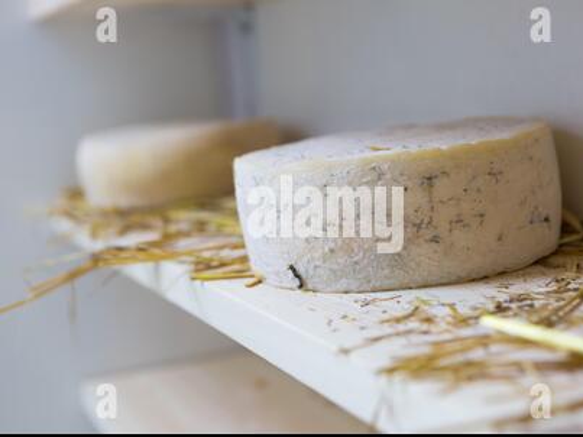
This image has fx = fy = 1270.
<question>Please tell me how long the cheese wheel seen at (440, 213) is. Roughly is fine.</question>
<answer>20 cm</answer>
